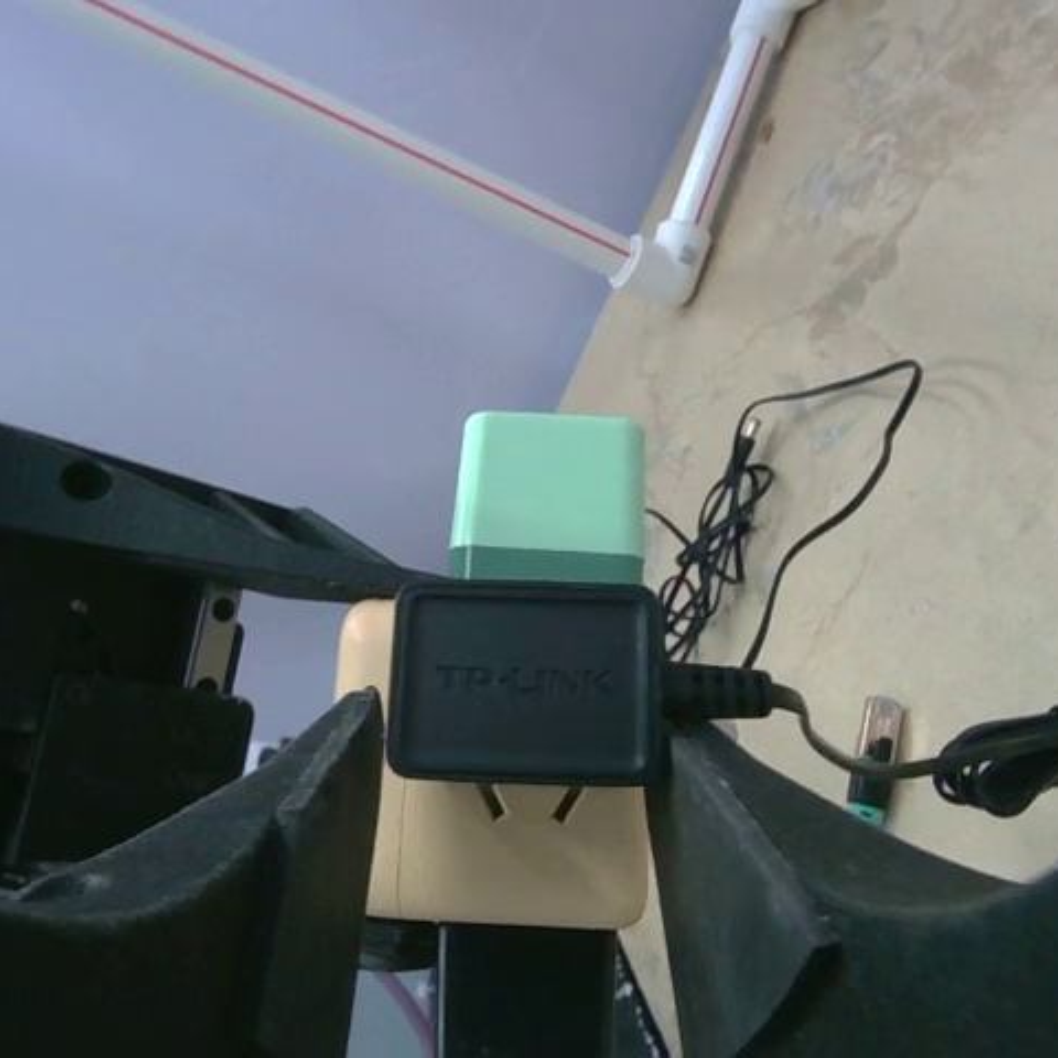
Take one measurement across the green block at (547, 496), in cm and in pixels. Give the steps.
Actual size ≈ 3.9 cm
Edge pixels: (456, 493), (641, 500)
Size in pixels = √((641 − 456)² + (500 − 493)²) = 185 px
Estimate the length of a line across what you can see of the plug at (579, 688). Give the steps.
Actual size ≈ 2.6 cm
Edge pixels: (578, 790), (582, 585)
Size in pixels = √((582 − 578)² + (790 − 585)²) = 205 px
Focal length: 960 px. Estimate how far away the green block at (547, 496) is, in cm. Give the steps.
Depth = focal length × actual size / size in pixels = 960 × 3.9 / 185 = 20.2 cm
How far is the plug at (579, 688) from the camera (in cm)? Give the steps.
Depth = focal length × actual size / size in pixels = 960 × 2.6 / 205 = 12.2 cm
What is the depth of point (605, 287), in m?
0.728
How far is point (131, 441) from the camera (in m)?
0.692
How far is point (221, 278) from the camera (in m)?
0.665
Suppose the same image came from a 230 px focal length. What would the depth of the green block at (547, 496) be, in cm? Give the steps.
Depth = focal length × actual size / size in pixels = 230 × 3.9 / 185 = 4.8 cm
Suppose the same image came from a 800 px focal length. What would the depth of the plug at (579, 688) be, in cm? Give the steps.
Depth = focal length × actual size / size in pixels = 800 × 2.6 / 205 = 10.1 cm
